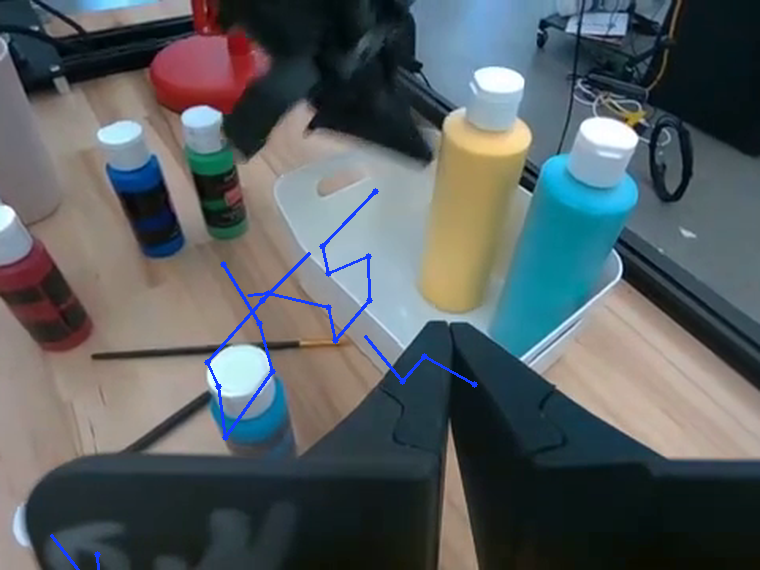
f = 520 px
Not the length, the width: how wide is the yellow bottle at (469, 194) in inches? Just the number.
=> 2
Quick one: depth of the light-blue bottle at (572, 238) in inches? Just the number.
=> 10
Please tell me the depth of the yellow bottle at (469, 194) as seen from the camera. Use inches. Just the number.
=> 12
